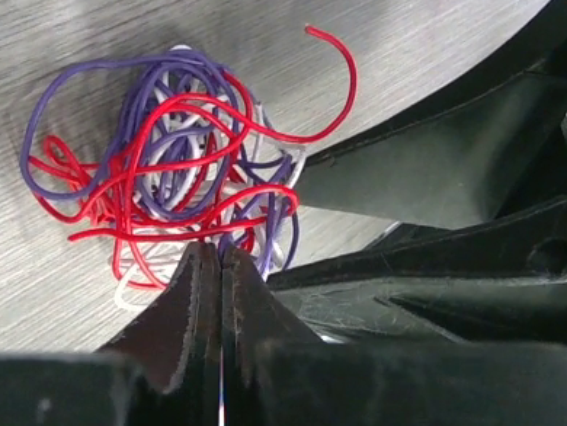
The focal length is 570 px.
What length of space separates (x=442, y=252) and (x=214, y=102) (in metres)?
0.07

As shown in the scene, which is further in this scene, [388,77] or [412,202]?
[388,77]

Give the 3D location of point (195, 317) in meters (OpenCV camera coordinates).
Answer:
(-0.014, 0.017, 0.092)

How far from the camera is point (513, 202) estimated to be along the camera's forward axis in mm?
194

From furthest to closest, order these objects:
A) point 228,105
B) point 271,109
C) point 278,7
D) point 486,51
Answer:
point 486,51, point 271,109, point 278,7, point 228,105

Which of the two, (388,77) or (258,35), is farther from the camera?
(388,77)

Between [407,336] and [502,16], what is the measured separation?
0.807ft

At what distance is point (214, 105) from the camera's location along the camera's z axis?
0.507 ft

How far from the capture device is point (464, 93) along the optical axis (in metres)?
0.17

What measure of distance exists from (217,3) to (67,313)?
0.13 meters

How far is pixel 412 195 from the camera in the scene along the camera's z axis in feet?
0.65

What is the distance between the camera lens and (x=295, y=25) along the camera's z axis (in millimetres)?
199

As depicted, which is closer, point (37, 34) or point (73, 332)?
point (37, 34)

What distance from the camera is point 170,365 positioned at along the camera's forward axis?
7.1cm

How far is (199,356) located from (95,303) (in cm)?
15.9

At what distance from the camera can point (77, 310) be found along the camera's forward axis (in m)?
0.22

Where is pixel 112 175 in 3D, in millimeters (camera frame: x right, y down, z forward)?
(-46, -10, 150)

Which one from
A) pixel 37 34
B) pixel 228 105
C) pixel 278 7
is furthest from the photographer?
pixel 278 7

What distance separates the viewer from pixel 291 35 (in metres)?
0.20

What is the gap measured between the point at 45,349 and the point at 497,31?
30.3 cm

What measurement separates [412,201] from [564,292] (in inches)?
2.54

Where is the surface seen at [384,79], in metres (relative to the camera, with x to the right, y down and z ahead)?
(0.048, -0.065, 0.279)

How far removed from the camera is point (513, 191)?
0.19m
